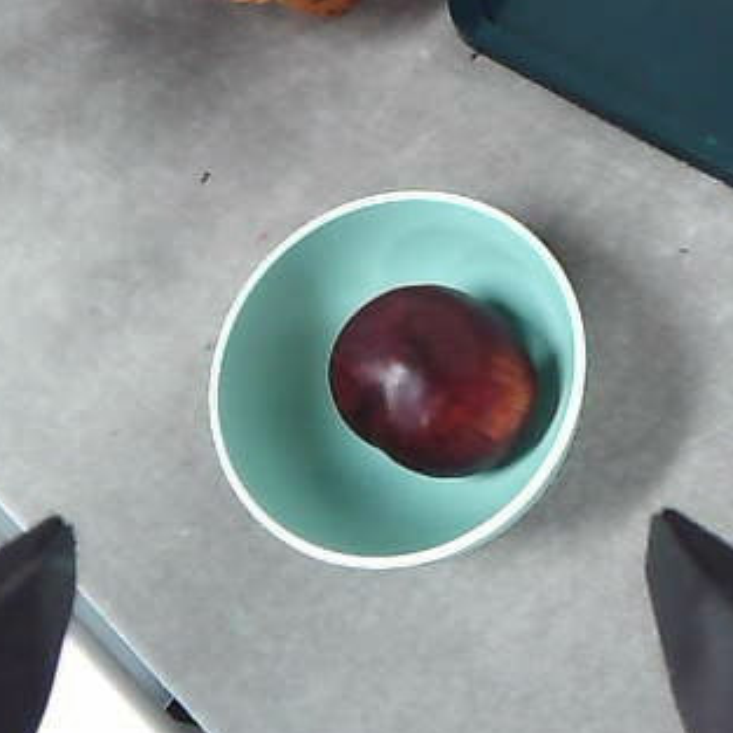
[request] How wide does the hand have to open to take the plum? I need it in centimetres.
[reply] 6.5 centimeters wide.
